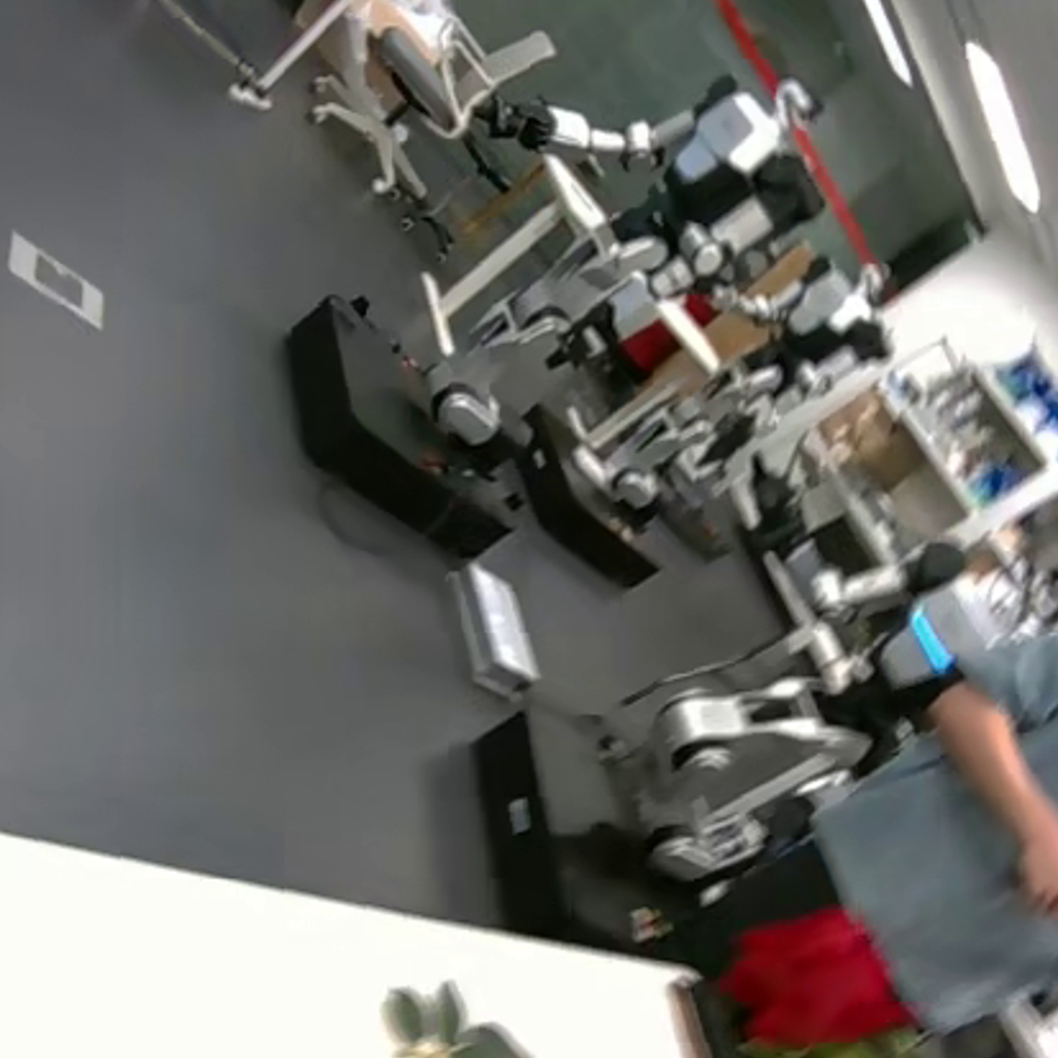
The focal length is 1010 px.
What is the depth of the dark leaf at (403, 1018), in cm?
67.3
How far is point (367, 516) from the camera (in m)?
2.776
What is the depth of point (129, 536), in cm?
194.3
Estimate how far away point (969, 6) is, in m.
5.162
